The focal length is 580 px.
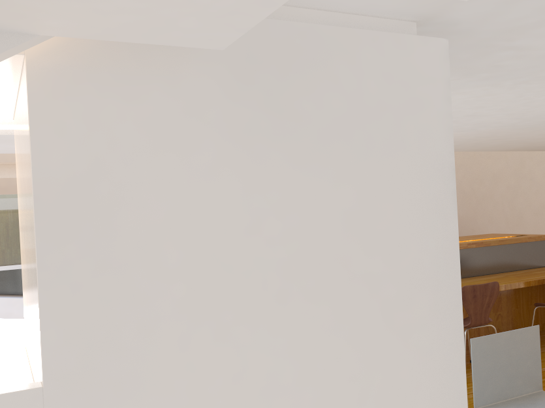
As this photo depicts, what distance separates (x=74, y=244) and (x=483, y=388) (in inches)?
102

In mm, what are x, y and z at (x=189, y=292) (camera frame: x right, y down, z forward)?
(-78, 84, 549)

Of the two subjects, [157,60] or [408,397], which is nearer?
[157,60]

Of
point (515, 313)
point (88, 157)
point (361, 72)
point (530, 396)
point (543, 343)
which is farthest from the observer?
point (515, 313)

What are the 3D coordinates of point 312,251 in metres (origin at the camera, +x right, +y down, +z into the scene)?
(0.04, 0.05, 0.61)

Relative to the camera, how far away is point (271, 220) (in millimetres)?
588

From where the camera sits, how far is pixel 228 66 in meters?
0.57

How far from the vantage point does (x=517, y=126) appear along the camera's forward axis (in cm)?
184

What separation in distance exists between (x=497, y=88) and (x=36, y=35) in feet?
3.20

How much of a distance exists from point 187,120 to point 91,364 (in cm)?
24

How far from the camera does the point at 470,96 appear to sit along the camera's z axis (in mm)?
1256

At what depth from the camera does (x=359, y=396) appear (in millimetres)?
627

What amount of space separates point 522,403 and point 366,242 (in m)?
2.49

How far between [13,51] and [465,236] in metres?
6.02

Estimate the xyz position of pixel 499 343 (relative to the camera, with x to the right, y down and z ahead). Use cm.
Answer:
(109, 67, 273)

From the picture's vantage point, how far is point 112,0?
391 mm

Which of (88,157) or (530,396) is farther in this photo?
(530,396)

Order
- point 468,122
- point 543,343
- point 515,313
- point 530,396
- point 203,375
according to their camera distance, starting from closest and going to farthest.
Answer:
point 203,375, point 468,122, point 530,396, point 543,343, point 515,313

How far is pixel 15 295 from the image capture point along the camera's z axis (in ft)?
21.5

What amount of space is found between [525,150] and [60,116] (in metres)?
2.76

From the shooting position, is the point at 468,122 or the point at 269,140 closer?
the point at 269,140

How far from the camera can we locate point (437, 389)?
0.67 meters

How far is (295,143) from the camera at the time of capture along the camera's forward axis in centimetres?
60
